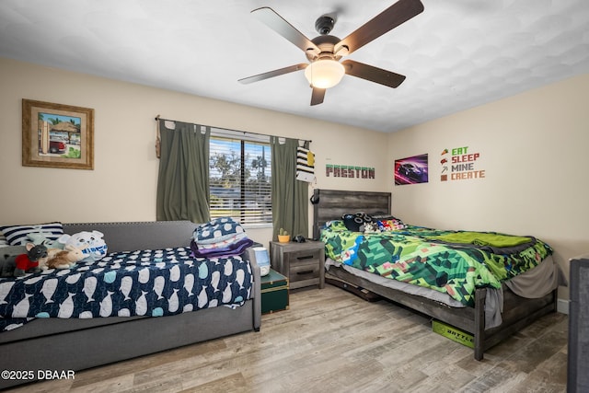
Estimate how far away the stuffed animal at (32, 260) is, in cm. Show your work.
Edges: (14, 264), (47, 254)
Real size ≈ 23.6 cm
Size in pixels = √((47 - 14)² + (264 - 254)²) = 34 px
Focal length ≈ 250 px
Depth = focal length × real size / size in pixels = 250 × 23.6 / 34 = 173.5 cm
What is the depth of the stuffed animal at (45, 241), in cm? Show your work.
Edges: (26, 236), (64, 244)
Real size ≈ 30.9 cm
Size in pixels = √((64 - 26)² + (244 - 236)²) = 39 px
Depth = focal length × real size / size in pixels = 250 × 30.9 / 39 = 198.1 cm
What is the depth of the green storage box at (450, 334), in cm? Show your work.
Edges: (431, 324), (473, 342)
Real size ≈ 39.4 cm
Size in pixels = √((473 - 431)² + (342 - 324)²) = 46 px
Depth = focal length × real size / size in pixels = 250 × 39.4 / 46 = 214.1 cm
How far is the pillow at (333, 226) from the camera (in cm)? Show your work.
Edges: (320, 228), (346, 228)
Real size ≈ 37.7 cm
Size in pixels = 346 - 320 = 26 px
Depth = focal length × real size / size in pixels = 250 × 37.7 / 26 = 362.5 cm
